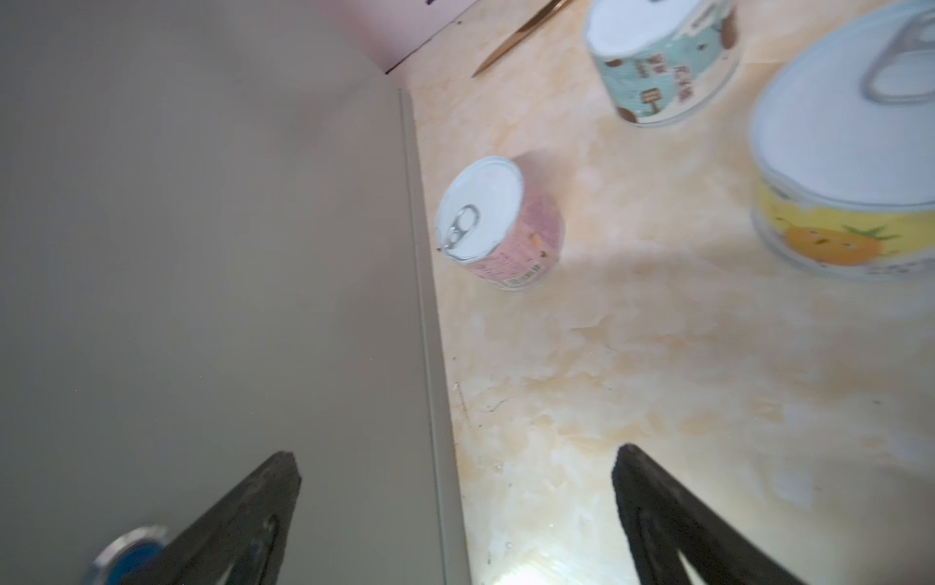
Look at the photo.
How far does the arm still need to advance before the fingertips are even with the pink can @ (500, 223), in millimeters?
138 mm

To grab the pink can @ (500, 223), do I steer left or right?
Right

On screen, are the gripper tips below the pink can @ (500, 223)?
Yes

